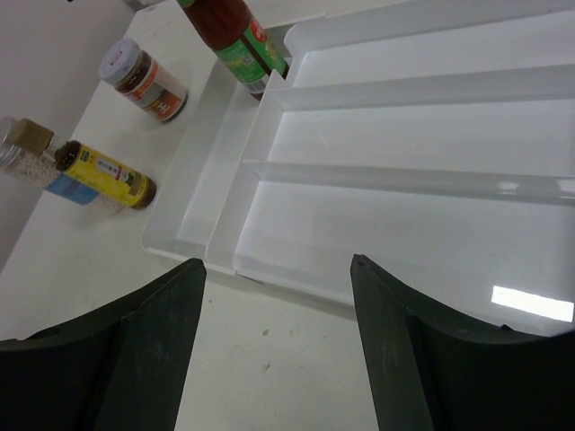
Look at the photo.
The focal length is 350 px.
Operator: Distance between end-effector fingertips and the jar at column 128, row 67?
Robot: 378 millimetres
Operator: whats the distance to the tray at column 411, row 145 from the gripper fingers
Robot: 192 millimetres
